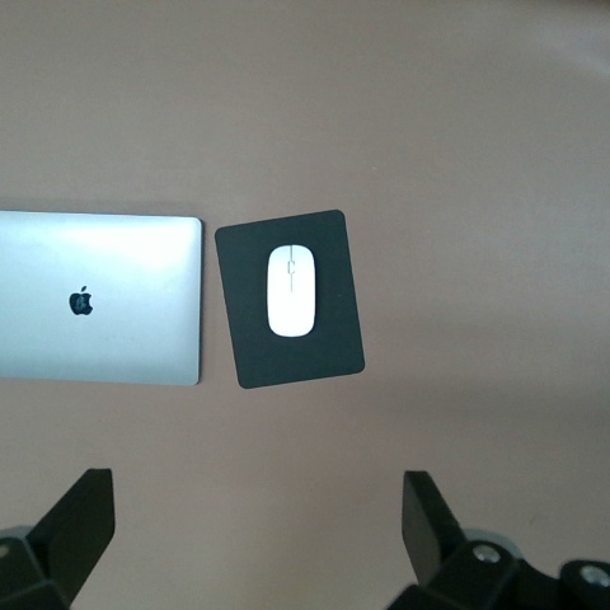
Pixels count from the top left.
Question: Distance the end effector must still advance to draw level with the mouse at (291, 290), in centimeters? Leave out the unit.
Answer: 44.6

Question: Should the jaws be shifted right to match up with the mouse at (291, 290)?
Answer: yep

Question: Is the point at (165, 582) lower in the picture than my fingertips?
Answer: yep

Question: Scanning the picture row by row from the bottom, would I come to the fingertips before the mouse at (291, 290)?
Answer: yep

